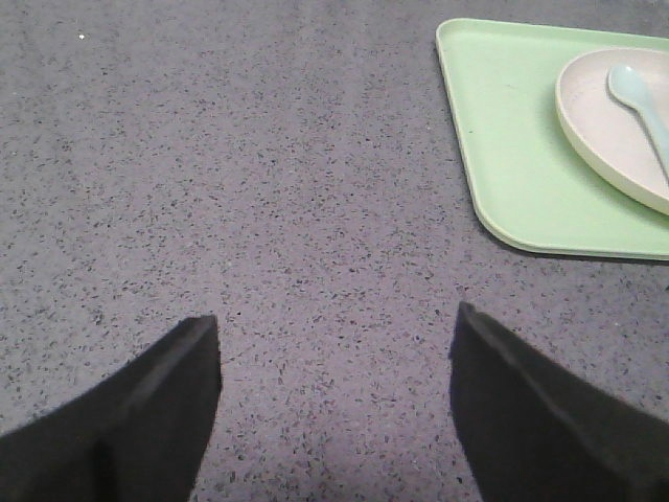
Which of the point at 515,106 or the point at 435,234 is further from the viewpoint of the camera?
the point at 515,106

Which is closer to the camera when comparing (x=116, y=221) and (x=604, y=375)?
(x=604, y=375)

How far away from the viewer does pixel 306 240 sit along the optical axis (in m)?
0.303

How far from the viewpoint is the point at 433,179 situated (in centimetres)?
34.8

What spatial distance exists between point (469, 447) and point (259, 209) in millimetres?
229

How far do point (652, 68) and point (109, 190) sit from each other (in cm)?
44.5

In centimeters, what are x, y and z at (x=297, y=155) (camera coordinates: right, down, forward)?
(-2.6, -5.0, 35.0)

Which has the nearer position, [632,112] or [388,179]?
[388,179]

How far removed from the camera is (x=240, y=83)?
1.298 feet

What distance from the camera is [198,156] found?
0.339 metres

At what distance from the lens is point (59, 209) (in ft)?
0.983

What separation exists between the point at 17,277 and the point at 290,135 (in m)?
0.186

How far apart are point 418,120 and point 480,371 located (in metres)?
0.309

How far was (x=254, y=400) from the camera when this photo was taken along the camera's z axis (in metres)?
0.240

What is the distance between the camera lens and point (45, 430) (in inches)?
2.78

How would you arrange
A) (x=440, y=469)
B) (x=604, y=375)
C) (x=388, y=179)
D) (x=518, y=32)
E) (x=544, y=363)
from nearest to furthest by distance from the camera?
(x=544, y=363) → (x=440, y=469) → (x=604, y=375) → (x=388, y=179) → (x=518, y=32)

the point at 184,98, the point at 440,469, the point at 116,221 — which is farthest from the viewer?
the point at 184,98

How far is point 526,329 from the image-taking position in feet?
0.922

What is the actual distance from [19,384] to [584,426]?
245mm

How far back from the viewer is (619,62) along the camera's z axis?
43.9 centimetres

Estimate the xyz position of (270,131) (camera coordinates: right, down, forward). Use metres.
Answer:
(-0.046, -0.068, 0.363)

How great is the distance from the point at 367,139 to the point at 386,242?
0.309 feet

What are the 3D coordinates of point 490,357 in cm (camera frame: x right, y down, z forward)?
(3.0, 2.5, 9.8)
